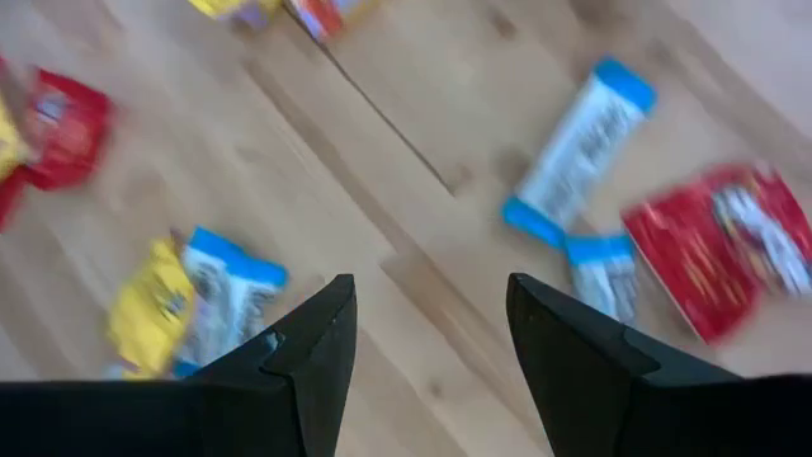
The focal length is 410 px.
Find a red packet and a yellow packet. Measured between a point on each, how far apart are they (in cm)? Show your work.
Red packet: pixel (703, 254), depth ≈ 19.7 cm
Yellow packet: pixel (154, 310), depth ≈ 22.8 cm
Offset in the image plane ≈ 28.6 cm
Depth offset = 22.8 − 19.7 = 3.1 cm
Straight-line distance = √(offset in the image plane² + depth offset²) = √(28.6² + 3.1²) = 28.8 cm
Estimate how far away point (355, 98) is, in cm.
24.2
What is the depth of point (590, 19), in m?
0.22
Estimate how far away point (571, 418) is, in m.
0.08
